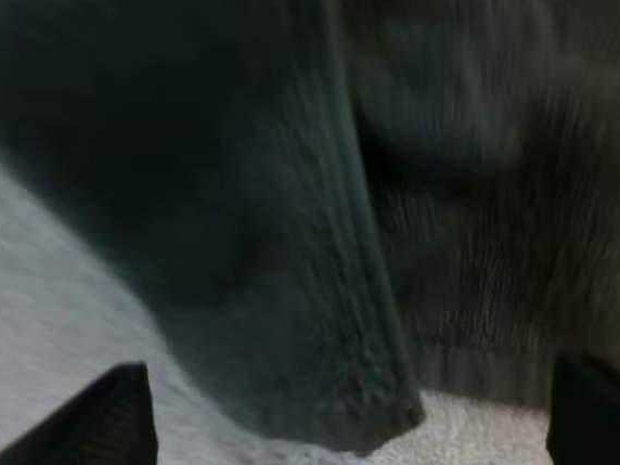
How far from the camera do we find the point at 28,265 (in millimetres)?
213

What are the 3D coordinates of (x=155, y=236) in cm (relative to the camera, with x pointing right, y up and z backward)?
(-3.6, -0.1, -15.5)

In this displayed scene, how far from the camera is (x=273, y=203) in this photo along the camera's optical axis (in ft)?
0.497

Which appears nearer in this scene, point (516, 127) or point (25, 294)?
point (516, 127)

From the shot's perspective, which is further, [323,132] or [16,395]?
[16,395]

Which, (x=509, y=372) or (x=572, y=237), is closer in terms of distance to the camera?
(x=572, y=237)

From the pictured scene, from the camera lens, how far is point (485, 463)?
0.581 feet

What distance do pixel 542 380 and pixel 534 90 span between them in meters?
0.082

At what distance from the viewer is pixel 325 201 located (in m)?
0.149

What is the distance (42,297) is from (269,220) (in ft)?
0.323

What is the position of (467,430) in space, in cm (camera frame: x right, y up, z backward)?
(4.3, -5.4, -17.9)

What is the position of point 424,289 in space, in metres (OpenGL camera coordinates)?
(0.024, -0.012, -0.141)

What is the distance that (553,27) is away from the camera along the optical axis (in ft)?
0.446

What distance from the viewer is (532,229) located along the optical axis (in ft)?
0.451

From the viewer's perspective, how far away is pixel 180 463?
193mm

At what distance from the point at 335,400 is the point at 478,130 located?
0.065 metres

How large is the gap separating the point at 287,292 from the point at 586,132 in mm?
71

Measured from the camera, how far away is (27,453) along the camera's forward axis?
0.064 meters

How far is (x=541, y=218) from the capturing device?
13.7 centimetres

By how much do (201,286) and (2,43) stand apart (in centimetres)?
7.9

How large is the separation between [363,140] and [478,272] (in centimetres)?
3.8
